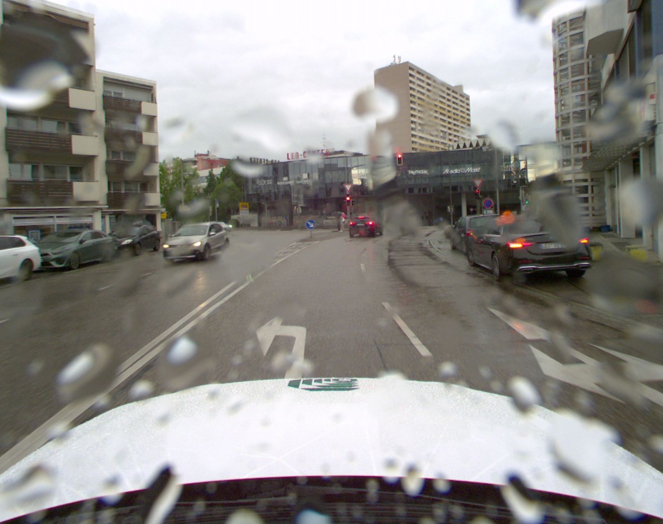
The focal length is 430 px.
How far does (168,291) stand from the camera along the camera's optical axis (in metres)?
9.22

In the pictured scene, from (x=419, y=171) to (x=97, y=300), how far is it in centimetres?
6826

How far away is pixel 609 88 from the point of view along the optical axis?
6852 millimetres

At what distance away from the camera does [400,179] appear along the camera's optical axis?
72367 millimetres

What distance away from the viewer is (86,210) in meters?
25.4

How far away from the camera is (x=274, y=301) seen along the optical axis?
7808mm

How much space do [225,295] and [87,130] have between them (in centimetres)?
2360

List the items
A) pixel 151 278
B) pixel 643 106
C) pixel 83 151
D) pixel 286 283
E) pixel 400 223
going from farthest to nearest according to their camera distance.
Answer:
pixel 400 223 > pixel 83 151 > pixel 151 278 > pixel 286 283 > pixel 643 106

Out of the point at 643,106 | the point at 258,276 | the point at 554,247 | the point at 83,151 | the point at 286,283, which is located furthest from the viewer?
the point at 83,151

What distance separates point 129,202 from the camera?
3837 cm

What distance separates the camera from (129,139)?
38275mm

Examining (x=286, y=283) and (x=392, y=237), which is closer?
(x=286, y=283)

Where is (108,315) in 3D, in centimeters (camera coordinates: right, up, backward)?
(-374, -86, -715)

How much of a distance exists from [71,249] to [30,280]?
2.72 m

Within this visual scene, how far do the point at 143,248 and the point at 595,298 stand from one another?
789 inches

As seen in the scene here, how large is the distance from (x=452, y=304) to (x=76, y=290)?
8.62 m

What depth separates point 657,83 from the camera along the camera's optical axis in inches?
260

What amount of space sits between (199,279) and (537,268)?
7907mm

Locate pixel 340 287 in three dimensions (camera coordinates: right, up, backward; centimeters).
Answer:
(19, -51, -927)

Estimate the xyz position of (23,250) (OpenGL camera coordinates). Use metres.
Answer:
(-9.48, 0.36, -12.81)

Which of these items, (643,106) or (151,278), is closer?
(643,106)

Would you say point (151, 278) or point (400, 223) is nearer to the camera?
point (151, 278)

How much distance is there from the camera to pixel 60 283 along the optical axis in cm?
1161
